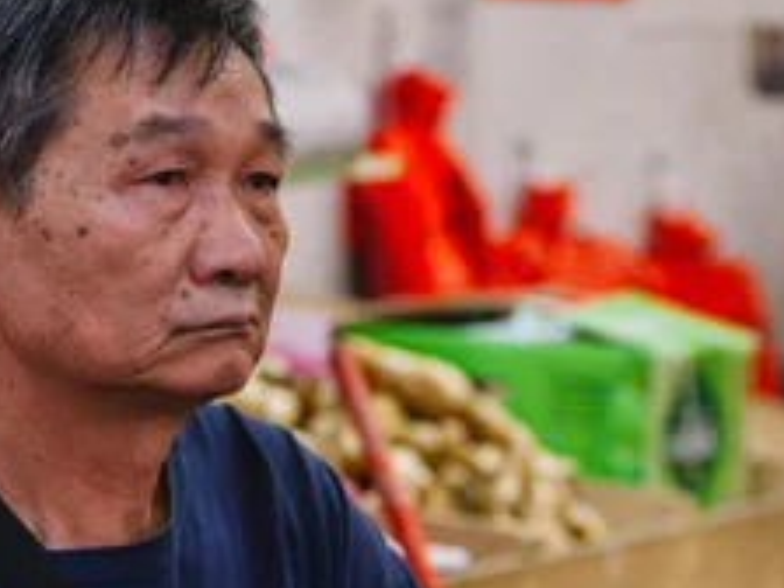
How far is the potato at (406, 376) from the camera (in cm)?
442.6
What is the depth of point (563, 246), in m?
5.91
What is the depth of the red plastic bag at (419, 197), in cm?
546.9
